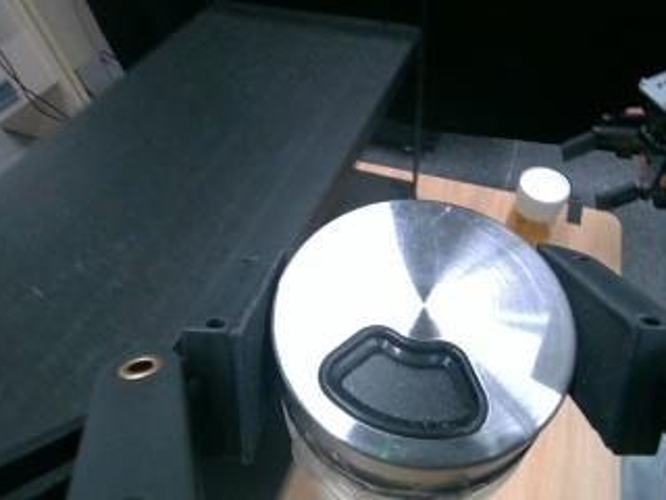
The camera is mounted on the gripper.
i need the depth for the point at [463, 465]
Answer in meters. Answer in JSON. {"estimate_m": 0.066}
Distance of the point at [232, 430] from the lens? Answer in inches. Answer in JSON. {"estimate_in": 2.9}
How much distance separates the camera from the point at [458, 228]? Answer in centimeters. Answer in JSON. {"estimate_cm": 9.2}
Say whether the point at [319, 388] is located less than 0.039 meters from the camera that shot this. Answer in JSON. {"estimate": false}
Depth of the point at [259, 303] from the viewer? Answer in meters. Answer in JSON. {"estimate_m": 0.080}
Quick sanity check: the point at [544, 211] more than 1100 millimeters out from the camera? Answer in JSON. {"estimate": false}
